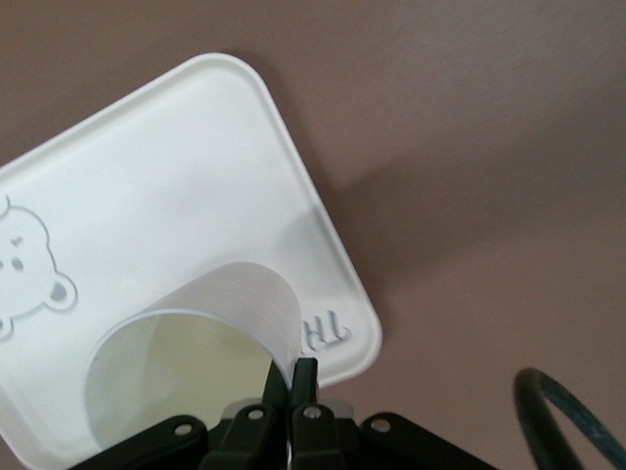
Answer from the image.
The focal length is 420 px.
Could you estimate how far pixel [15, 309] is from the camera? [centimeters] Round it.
31
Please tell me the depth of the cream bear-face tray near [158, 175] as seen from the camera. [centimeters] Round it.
27
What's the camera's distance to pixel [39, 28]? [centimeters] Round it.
26
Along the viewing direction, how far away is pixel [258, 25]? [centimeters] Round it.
24
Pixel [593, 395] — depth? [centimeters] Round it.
27
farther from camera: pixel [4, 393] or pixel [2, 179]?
pixel [4, 393]
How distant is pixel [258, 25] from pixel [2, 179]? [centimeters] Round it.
20
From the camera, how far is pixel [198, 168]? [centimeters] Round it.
26
